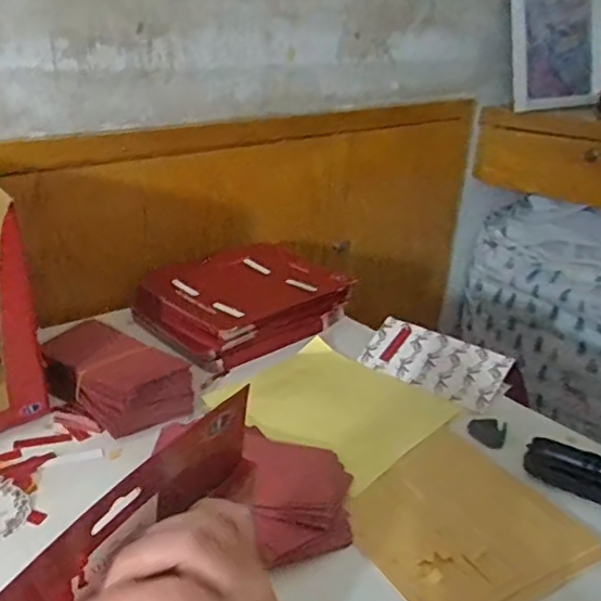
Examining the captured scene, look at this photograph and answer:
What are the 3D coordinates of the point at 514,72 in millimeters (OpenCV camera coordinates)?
(470, -507, 1428)

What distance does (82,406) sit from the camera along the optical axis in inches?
26.89

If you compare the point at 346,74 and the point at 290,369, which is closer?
the point at 290,369

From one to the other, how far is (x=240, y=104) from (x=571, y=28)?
113.8 centimetres

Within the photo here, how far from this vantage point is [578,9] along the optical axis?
1.698m

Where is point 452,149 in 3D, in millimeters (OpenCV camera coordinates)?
(336, -339, 1427)

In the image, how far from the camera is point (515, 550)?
55.2cm

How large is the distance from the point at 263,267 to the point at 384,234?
65.3cm

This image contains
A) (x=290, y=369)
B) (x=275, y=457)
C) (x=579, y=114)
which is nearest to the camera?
(x=275, y=457)

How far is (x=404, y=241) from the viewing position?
5.106 ft

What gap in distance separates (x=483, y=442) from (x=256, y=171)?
1.988 feet

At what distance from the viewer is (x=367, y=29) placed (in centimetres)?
119.5

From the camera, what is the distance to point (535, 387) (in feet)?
4.978

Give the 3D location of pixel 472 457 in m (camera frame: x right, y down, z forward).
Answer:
(0.177, 0.164, 0.664)

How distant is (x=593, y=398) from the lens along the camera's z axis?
1466mm

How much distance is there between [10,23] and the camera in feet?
2.465

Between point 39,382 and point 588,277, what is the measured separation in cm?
117.0

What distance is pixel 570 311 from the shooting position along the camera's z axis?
143.8 centimetres

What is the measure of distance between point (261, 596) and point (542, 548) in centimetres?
37.6

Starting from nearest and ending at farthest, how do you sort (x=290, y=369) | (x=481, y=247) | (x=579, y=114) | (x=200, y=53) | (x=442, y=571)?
(x=442, y=571) → (x=290, y=369) → (x=200, y=53) → (x=579, y=114) → (x=481, y=247)

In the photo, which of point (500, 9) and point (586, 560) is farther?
point (500, 9)

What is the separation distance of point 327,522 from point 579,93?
1367 millimetres

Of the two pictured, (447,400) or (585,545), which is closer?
(585,545)
